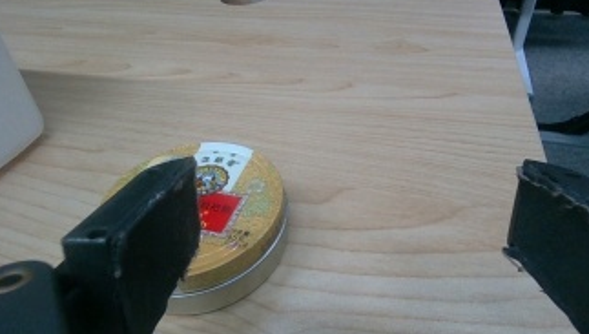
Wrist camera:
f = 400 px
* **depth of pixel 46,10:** 42 cm
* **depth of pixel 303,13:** 37 cm
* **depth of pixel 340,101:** 24 cm
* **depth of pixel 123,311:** 7 cm
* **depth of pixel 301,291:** 14 cm
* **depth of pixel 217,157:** 17 cm
